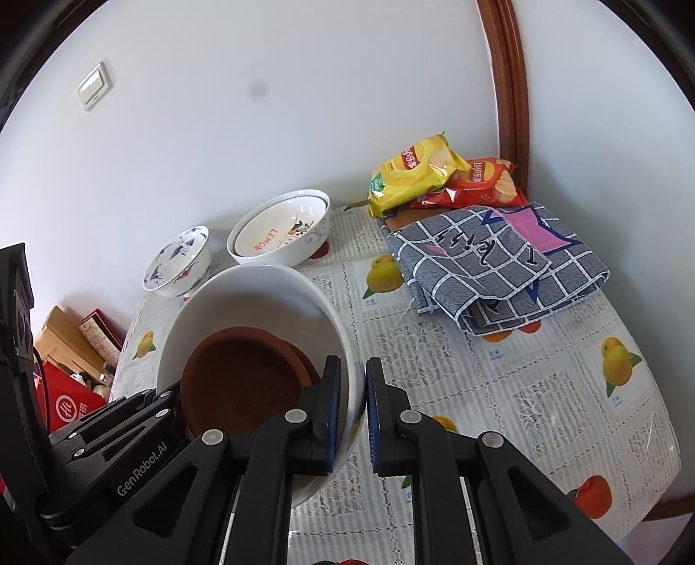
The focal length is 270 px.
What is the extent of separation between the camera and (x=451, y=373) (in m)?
0.264

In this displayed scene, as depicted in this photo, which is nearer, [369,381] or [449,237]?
[369,381]

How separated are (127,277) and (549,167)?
42.89 inches

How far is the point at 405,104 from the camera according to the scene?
421mm

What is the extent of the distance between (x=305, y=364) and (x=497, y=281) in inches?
10.21

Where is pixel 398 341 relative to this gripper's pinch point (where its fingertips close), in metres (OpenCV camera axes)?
(0.052, 0.016, 0.175)

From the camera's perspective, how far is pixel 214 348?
0.387 ft

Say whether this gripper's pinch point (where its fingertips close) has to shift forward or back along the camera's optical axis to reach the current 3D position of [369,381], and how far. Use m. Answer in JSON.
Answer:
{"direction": "back", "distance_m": 0.034}

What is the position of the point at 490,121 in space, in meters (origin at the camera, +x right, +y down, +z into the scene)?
(0.311, -0.394, 0.451)

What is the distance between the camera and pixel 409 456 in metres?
0.065

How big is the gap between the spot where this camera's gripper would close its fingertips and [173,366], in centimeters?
10.8

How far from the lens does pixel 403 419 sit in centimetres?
7.6

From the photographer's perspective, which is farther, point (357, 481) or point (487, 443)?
point (357, 481)

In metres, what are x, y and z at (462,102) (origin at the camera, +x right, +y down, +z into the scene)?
(0.230, -0.408, 0.418)

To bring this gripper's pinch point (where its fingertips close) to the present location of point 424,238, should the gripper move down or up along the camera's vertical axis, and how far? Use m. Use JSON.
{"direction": "up", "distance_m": 0.114}

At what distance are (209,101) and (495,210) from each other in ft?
1.751

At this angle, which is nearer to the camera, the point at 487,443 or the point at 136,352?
the point at 487,443

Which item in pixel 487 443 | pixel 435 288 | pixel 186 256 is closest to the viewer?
pixel 487 443

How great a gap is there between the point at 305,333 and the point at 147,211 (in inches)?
23.48

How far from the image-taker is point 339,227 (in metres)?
0.485

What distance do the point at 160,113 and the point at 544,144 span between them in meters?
0.779

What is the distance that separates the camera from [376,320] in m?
0.332

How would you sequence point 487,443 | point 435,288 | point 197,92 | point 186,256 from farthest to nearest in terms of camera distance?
point 186,256
point 197,92
point 435,288
point 487,443

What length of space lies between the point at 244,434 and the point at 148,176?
0.612 metres

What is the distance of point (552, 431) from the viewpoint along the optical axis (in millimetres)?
185

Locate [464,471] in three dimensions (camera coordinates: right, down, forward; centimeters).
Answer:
(3.4, 5.3, 6.3)

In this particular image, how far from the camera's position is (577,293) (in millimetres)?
247
